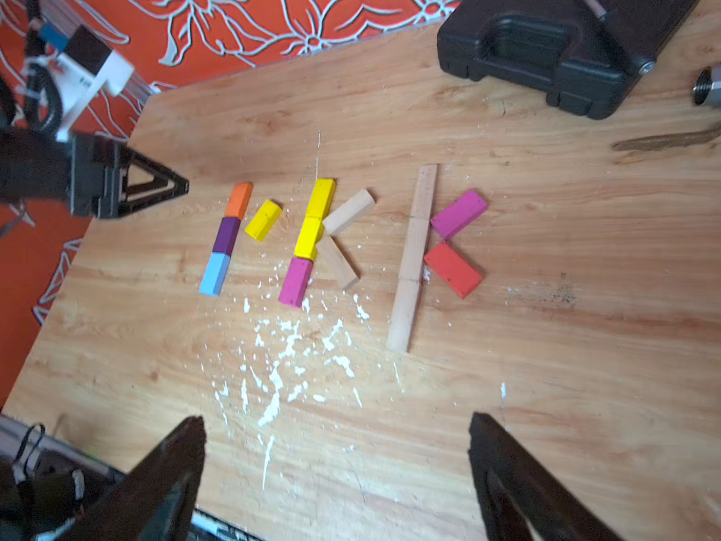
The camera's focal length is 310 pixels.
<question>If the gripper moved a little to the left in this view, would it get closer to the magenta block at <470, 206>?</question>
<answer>no</answer>
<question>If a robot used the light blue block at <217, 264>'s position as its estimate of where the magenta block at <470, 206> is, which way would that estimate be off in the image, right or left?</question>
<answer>left</answer>
